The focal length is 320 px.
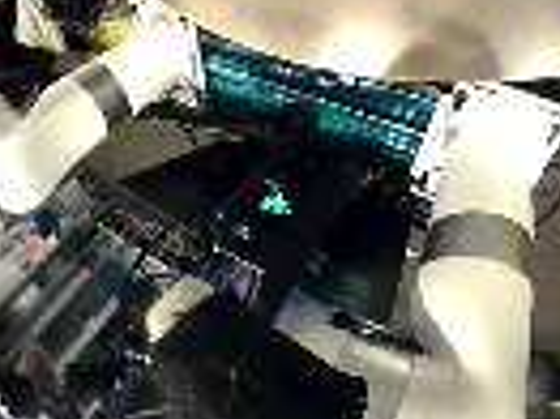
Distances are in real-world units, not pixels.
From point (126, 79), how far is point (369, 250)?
37.0 cm

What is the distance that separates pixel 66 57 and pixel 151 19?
1111 millimetres

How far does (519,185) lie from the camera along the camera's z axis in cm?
25.2

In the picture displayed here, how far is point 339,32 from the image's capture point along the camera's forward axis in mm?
235

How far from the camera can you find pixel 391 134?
1.216 feet

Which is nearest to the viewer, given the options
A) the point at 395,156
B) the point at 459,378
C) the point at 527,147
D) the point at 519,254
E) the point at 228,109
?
the point at 459,378

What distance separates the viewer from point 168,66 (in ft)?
1.324

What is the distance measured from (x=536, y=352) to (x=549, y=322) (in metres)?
0.626

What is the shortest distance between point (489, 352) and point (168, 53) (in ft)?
1.533

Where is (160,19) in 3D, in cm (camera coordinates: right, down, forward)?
(-17.7, -26.0, 38.7)

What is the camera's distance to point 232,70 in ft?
1.373

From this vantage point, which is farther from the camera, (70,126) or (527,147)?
(70,126)

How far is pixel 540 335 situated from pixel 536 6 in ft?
8.792

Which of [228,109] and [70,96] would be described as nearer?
[70,96]

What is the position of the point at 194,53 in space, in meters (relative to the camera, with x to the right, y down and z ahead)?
(-0.125, -0.214, 0.410)

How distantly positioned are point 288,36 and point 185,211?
0.791 feet

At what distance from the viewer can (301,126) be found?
419 millimetres

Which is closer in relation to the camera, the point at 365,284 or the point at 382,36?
the point at 382,36

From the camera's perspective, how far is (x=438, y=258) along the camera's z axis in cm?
23.9

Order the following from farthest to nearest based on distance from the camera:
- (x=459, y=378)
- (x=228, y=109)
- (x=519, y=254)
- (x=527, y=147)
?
(x=228, y=109) → (x=527, y=147) → (x=519, y=254) → (x=459, y=378)

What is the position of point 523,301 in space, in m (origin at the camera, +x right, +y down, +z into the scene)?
(0.166, 0.076, 0.197)

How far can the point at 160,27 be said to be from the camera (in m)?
0.388

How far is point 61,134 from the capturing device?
0.317 metres
